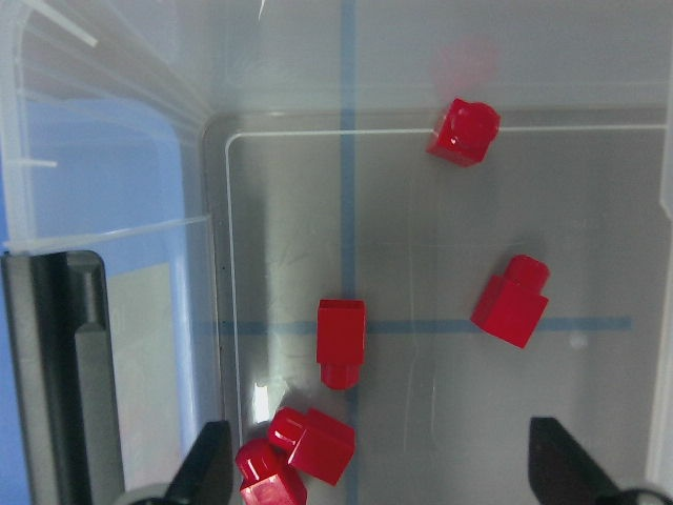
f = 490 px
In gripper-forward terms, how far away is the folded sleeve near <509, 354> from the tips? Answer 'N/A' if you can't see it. N/A
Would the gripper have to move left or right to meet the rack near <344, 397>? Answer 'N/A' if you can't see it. N/A
